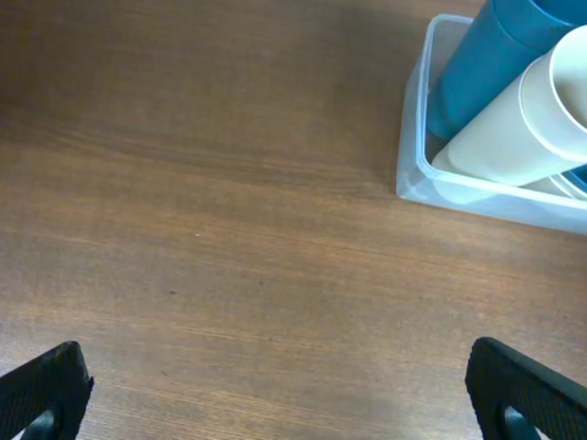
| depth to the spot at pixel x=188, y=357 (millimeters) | 388 |
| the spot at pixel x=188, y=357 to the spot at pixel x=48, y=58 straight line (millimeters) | 396 |
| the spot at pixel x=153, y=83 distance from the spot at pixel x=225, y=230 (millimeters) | 205 |
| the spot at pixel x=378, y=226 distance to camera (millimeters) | 444 |
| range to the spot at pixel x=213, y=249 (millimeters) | 420 |
